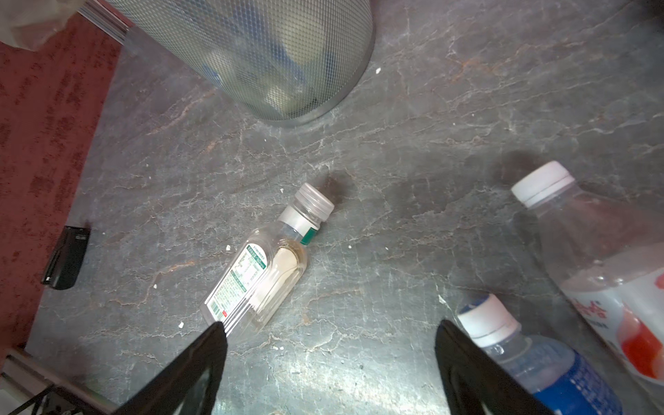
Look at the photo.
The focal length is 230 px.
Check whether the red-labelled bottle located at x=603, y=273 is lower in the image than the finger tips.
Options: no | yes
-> no
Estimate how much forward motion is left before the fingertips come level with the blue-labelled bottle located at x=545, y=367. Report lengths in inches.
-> 0.7 in
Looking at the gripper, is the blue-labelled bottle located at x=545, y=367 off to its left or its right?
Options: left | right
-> right
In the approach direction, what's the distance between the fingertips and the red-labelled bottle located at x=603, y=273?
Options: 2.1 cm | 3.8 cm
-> 3.8 cm
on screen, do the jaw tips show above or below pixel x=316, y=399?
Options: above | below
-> above
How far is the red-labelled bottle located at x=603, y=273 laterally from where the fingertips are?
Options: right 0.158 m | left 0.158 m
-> right 0.158 m
